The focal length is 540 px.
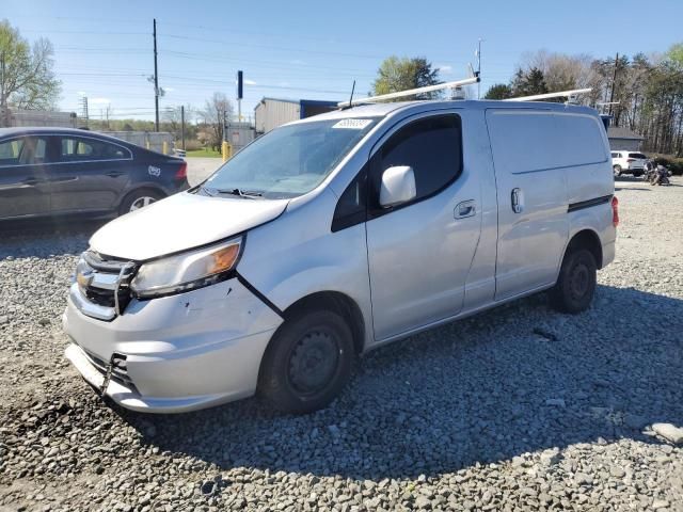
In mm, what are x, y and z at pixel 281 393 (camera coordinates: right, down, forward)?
(-356, 809, 3182)

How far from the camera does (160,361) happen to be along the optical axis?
2.80 metres

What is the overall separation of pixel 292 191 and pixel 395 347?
5.75 feet

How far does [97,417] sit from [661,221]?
13791mm

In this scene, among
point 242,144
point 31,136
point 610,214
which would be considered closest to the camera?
point 610,214

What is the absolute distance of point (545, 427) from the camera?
328cm

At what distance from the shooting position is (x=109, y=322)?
2.98 m

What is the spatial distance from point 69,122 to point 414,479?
31167 mm

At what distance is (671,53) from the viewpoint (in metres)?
61.1

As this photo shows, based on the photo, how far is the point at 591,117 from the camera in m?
5.40

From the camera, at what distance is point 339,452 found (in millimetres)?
3012

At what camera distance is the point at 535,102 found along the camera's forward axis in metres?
4.82

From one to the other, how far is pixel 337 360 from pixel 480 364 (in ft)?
4.41

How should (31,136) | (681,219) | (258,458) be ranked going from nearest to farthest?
(258,458)
(31,136)
(681,219)

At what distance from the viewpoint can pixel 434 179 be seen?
3.85 m

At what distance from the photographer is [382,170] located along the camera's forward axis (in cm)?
358

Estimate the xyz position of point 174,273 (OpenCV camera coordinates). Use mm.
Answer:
(-893, 94, 2883)

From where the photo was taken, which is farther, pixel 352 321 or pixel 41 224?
pixel 41 224

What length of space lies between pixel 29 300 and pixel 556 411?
5.03 m

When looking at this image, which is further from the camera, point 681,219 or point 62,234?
point 681,219

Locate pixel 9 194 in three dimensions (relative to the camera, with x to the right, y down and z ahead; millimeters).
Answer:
(-4579, -845, 7430)

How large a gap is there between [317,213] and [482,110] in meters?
1.93

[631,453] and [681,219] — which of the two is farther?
[681,219]
